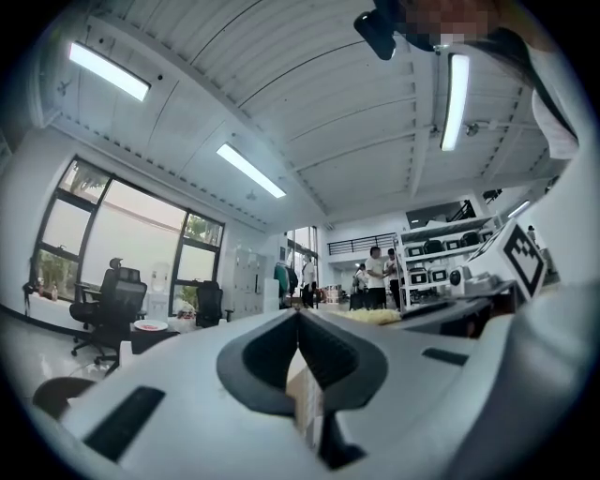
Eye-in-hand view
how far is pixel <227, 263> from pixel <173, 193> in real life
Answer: 173.9 cm
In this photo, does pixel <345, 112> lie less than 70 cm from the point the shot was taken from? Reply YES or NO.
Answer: NO
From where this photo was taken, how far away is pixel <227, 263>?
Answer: 275.3 cm
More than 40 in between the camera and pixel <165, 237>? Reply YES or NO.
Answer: YES
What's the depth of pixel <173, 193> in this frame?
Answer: 206.3 cm
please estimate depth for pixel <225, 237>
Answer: 306.2 cm
